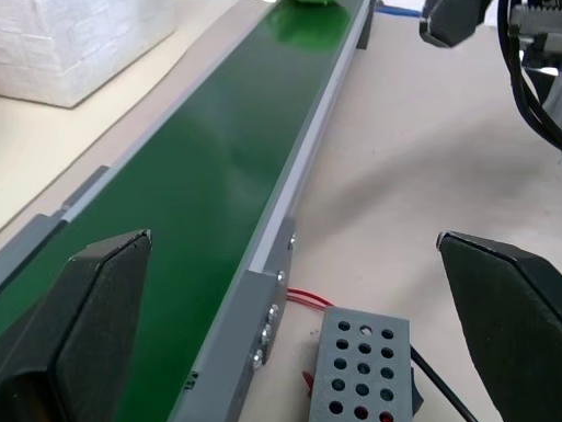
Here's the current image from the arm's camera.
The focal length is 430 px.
(1) camera to the spot at pixel (48,315) distance pls
Solution: 63 mm
(2) So how far away from us is the spot at pixel (184,52) in this picture?
Solution: 459 mm
(3) How far is the spot at pixel (213,40) from me, looking through this camera?
Solution: 488 mm
(4) What's the distance from my viewpoint to the spot at pixel (390,130)?
Solution: 358 mm
(5) hey which is further back, the spot at pixel (241,354) or the spot at pixel (548,116)
Solution: the spot at pixel (548,116)
(6) depth of the spot at pixel (213,94)
Solution: 272 mm
